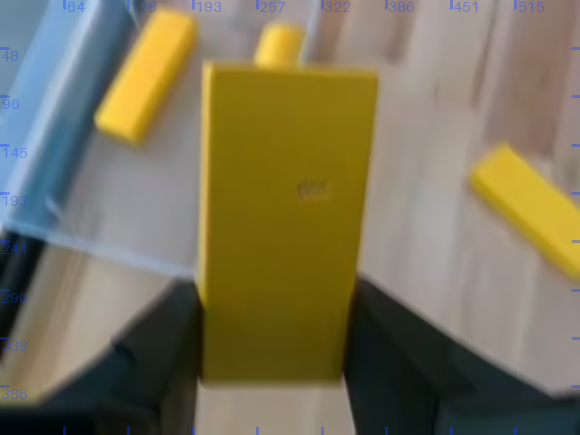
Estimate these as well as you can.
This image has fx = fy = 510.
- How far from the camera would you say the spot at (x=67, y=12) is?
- 10.8in.
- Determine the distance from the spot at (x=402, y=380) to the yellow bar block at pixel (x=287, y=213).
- 1.3in.
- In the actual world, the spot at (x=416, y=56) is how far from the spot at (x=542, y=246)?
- 5.3in.
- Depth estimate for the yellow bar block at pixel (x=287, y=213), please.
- 3.6in.
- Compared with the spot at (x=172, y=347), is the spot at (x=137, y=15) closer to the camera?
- No.
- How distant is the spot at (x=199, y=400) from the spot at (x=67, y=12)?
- 9.0in.
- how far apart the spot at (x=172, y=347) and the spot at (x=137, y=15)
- 12.7in.
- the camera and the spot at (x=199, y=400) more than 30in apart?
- No.
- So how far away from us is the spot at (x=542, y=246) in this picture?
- 11.1in.
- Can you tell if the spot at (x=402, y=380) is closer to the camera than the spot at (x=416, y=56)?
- Yes.
